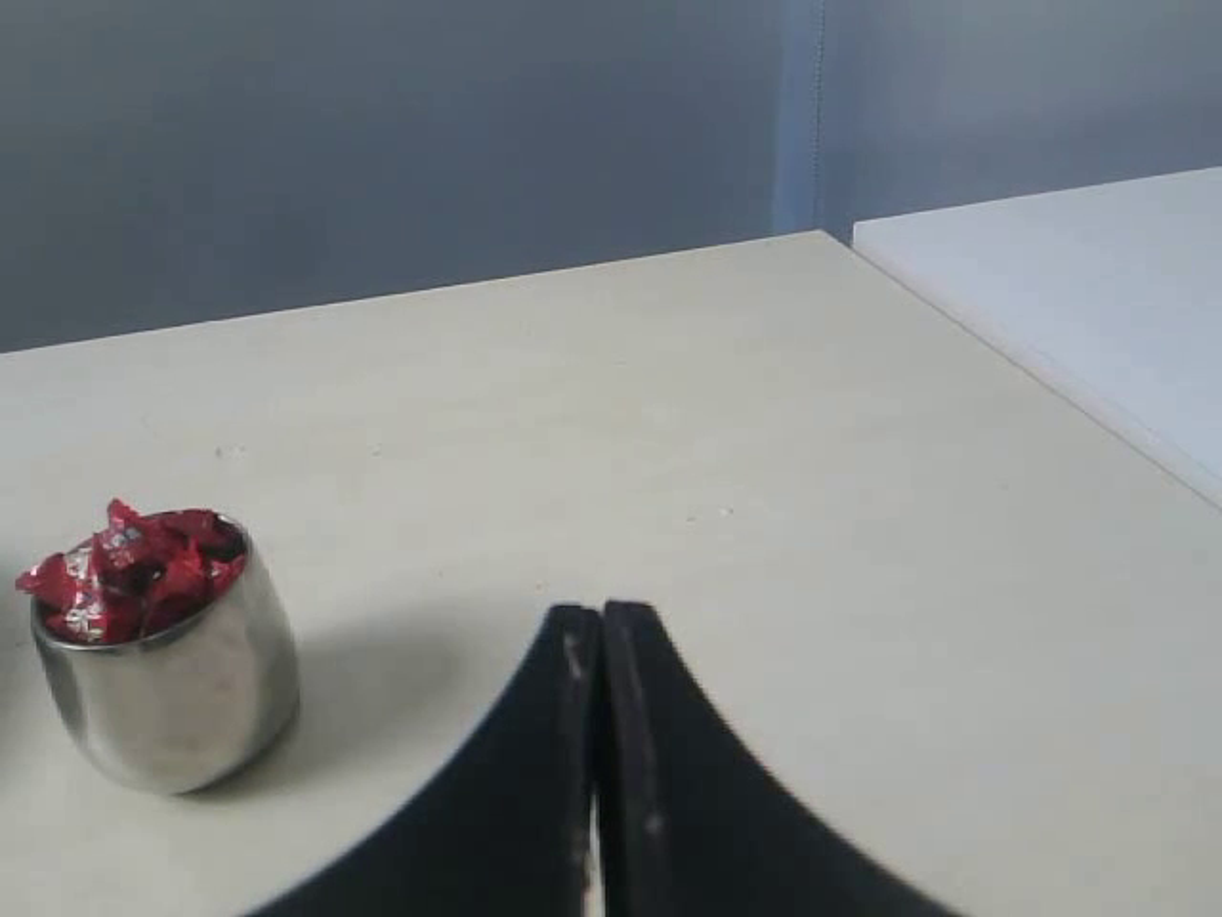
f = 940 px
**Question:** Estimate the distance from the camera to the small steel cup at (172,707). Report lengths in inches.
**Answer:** 11.9

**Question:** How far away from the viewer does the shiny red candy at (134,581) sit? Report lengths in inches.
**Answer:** 11.9

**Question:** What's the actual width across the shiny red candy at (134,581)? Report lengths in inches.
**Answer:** 1.5

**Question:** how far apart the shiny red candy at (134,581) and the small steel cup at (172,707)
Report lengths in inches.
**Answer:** 1.7

